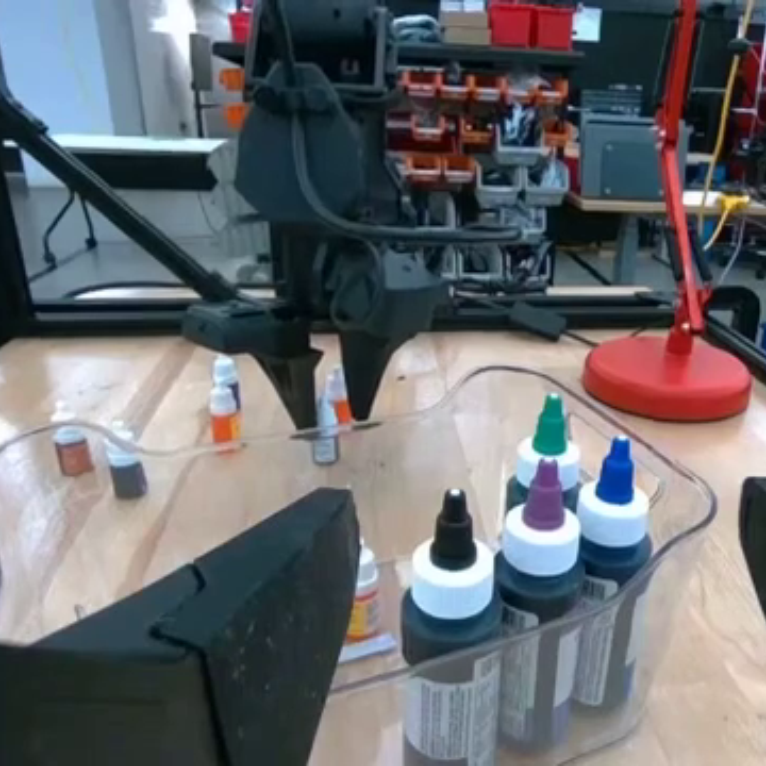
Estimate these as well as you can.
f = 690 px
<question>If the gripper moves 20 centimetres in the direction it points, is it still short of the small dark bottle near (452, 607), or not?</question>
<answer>no</answer>
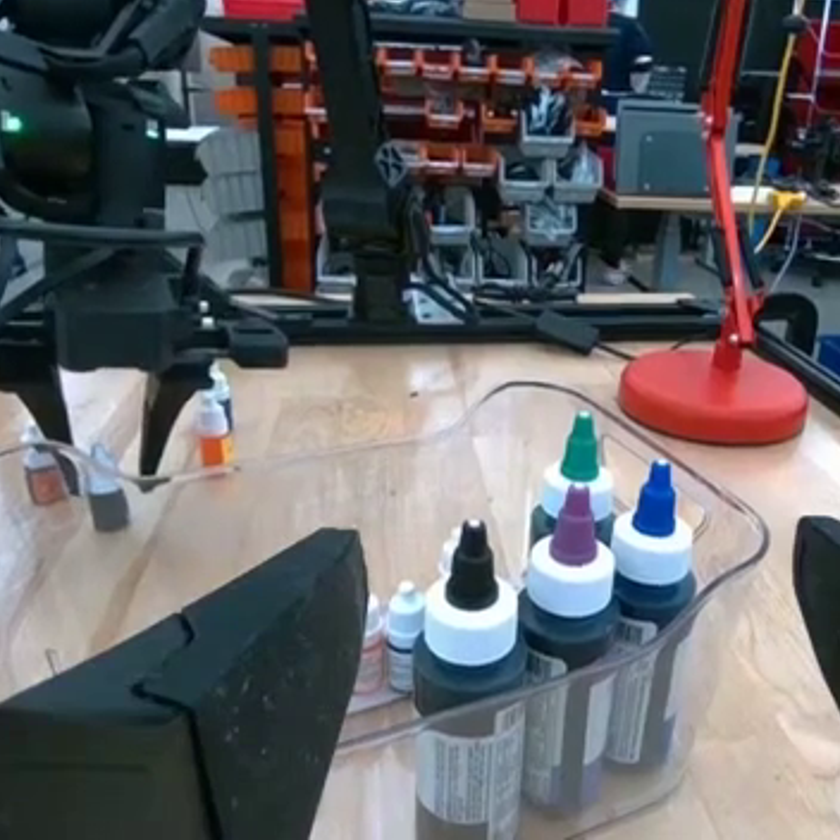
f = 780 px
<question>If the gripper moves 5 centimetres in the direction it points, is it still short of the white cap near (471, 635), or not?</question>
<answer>yes</answer>
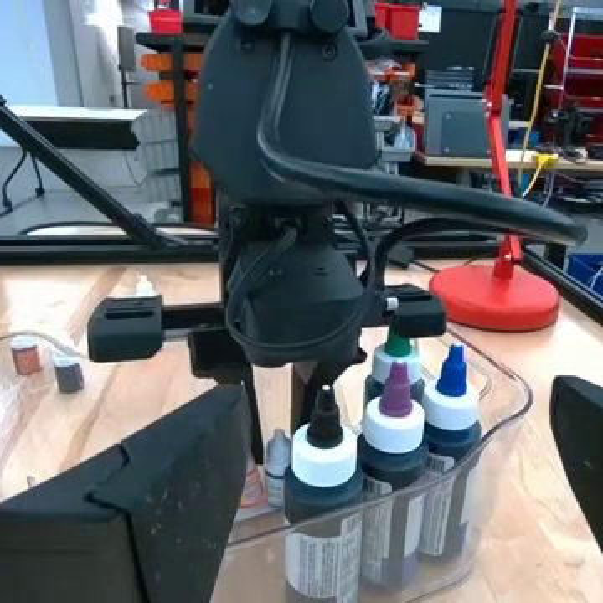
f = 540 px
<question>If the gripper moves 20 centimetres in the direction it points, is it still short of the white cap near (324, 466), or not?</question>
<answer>no</answer>
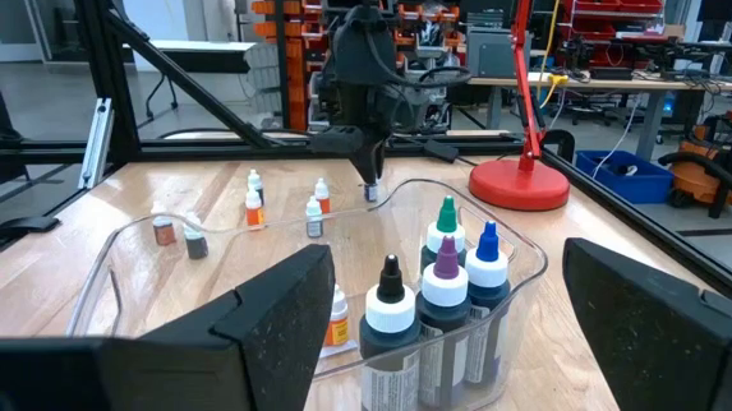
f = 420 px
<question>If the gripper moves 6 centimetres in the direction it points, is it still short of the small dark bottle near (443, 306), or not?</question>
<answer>yes</answer>
